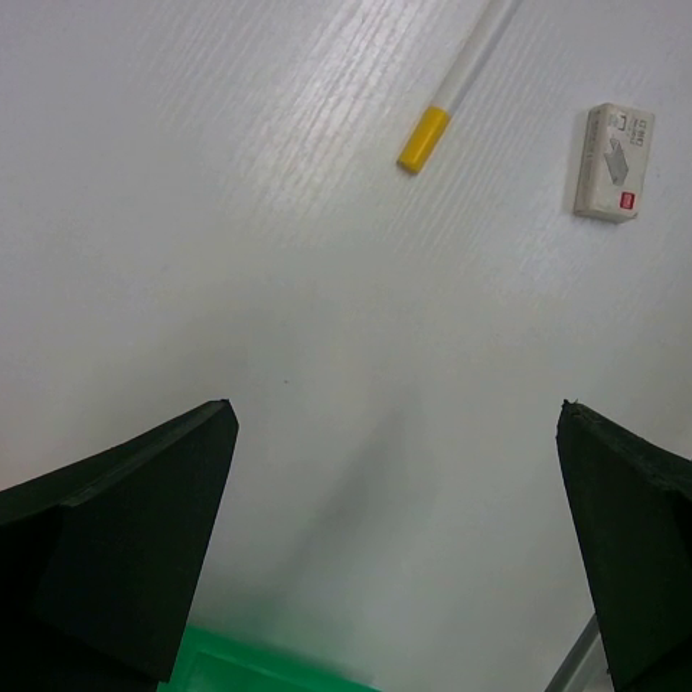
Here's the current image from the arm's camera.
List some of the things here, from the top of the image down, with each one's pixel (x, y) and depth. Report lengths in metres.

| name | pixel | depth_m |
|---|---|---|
| white yellow stick | [437, 117] | 0.270 |
| small white box | [616, 150] | 0.288 |

